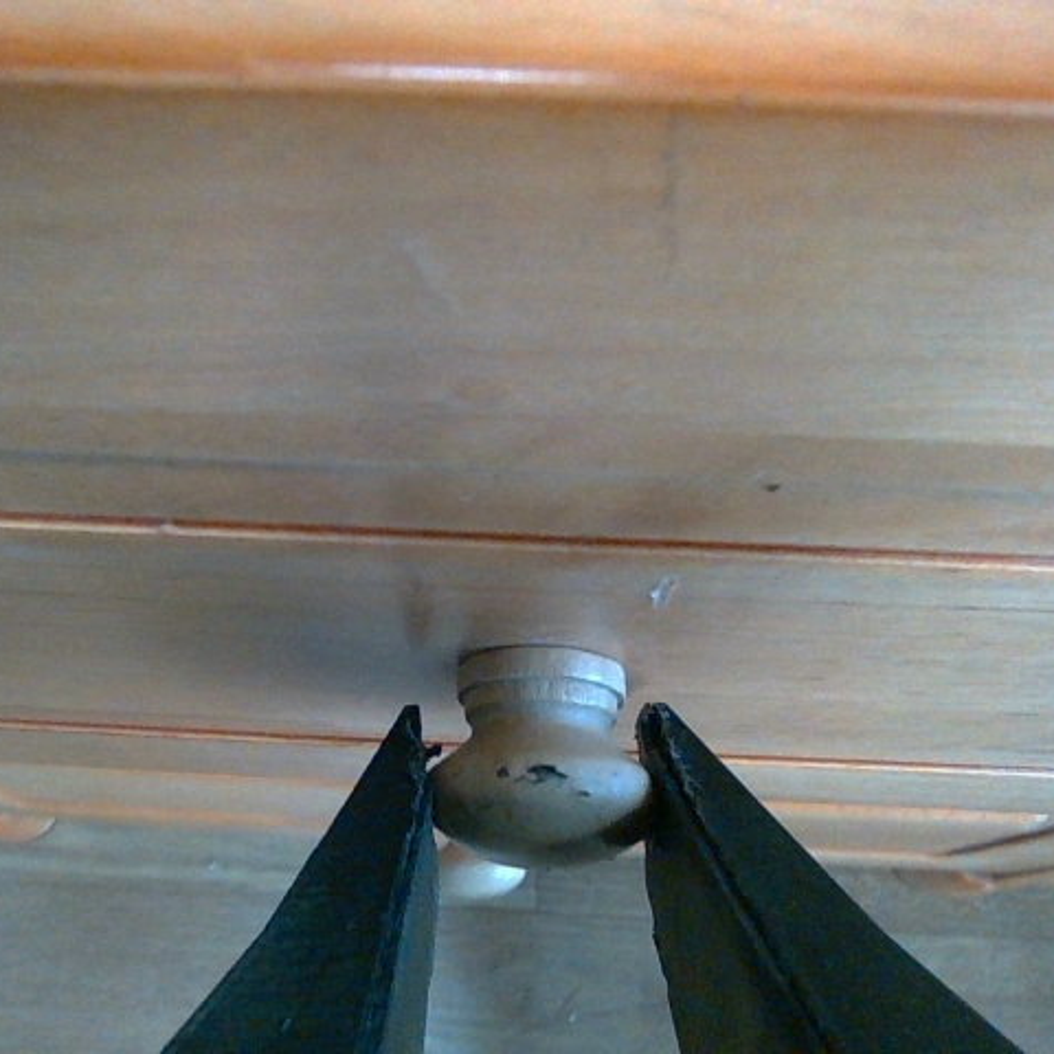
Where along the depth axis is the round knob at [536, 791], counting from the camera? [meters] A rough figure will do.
0.08 meters
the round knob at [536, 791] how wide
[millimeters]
17 millimeters
